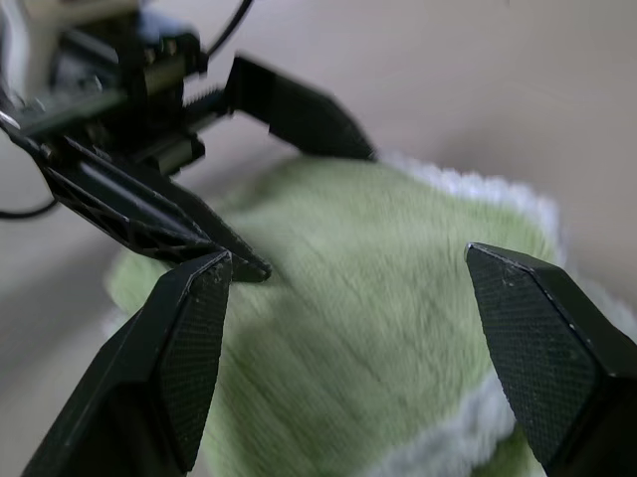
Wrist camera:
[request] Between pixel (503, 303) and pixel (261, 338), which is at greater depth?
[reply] pixel (261, 338)
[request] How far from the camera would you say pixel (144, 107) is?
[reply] approximately 13.8 centimetres
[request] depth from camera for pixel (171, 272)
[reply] approximately 8.0 centimetres
